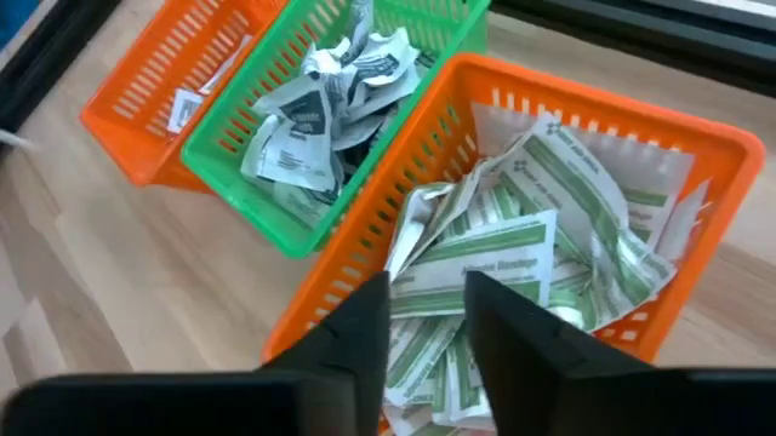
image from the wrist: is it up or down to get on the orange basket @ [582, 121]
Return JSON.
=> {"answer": "up"}
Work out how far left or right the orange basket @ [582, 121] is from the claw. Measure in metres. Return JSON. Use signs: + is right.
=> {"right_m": 0.060}
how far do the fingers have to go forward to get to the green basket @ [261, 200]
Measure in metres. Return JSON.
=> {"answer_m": 0.095}
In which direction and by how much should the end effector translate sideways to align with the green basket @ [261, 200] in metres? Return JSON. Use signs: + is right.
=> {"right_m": -0.080}
